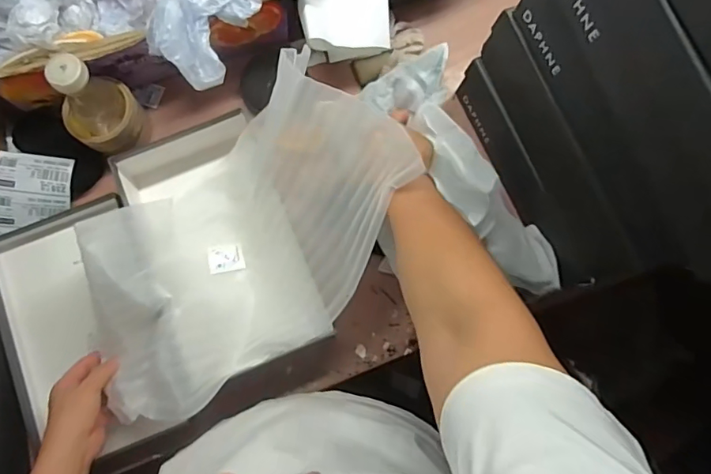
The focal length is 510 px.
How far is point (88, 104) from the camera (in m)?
0.572
